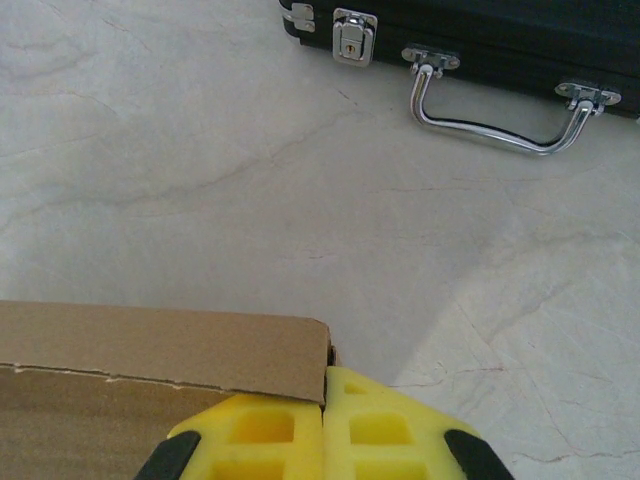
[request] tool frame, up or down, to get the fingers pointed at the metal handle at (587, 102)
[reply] up
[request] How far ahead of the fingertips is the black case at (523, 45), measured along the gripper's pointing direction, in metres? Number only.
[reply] 0.173
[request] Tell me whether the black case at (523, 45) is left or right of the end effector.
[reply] right
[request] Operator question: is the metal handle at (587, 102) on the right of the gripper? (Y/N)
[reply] Y
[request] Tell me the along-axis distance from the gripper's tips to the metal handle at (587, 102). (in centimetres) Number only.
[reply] 17.4
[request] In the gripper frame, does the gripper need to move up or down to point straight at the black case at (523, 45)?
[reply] up
